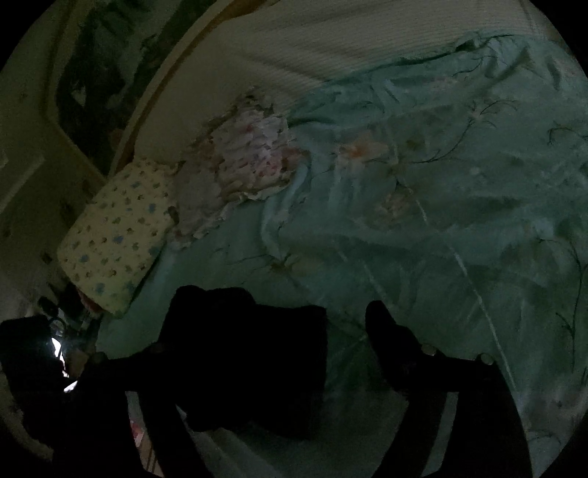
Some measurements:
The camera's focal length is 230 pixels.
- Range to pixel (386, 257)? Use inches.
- 7.6 inches
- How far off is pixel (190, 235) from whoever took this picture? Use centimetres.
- 57.8 centimetres
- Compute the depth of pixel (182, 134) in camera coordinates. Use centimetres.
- 55.4 centimetres
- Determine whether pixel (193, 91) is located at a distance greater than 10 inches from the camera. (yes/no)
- yes
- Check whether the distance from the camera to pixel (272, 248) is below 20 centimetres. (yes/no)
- no
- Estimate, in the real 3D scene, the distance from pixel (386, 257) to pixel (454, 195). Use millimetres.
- 94 millimetres
